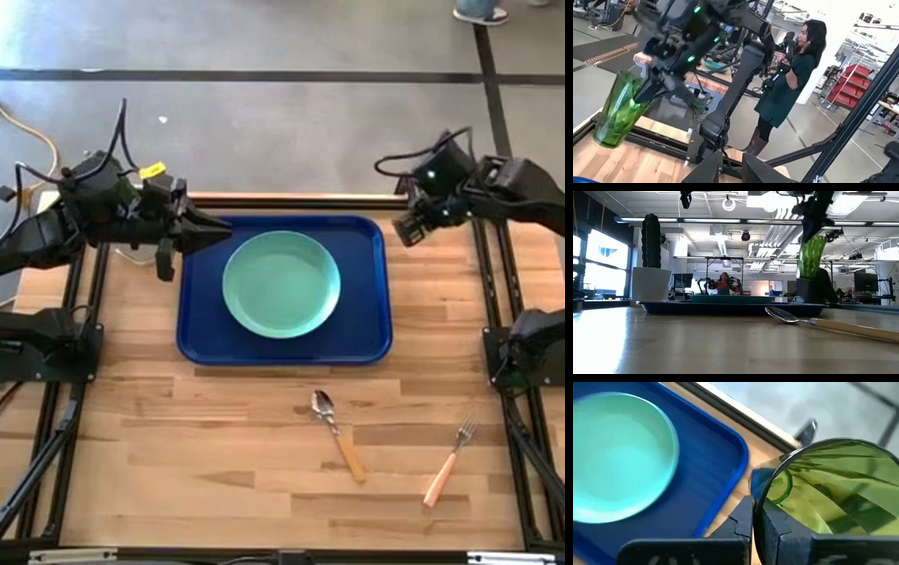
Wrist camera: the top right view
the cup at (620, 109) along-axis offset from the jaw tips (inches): 13.3
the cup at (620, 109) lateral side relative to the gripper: left
